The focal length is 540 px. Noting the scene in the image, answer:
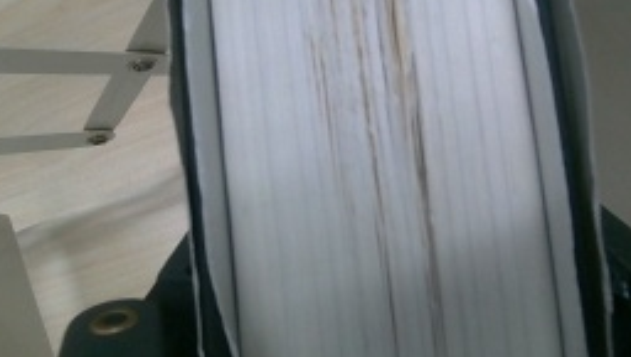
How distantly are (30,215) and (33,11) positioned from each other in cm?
11.1

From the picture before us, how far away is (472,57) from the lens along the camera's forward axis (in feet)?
0.21

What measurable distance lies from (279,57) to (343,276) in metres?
0.03

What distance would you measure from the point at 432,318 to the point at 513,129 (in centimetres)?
2.5

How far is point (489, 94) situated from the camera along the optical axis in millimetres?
64

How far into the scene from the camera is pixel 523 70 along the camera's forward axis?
64 millimetres

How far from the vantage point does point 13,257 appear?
0.864 feet

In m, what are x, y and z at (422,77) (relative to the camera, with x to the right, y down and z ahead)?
(0.013, -0.012, 0.065)

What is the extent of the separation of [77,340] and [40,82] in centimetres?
26.2

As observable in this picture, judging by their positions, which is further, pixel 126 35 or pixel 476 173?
pixel 126 35

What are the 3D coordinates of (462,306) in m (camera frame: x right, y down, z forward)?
(0.018, 0.015, 0.063)

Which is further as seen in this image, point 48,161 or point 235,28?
point 48,161

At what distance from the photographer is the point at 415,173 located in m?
0.06

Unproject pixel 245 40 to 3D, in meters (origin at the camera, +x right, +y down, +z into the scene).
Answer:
(-0.009, -0.017, 0.068)

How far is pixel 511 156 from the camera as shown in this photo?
0.209ft

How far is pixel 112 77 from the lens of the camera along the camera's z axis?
18.1 cm

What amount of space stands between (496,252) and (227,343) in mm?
35

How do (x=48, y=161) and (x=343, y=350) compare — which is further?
(x=48, y=161)

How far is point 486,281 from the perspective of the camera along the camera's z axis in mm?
63

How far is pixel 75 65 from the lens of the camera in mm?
165
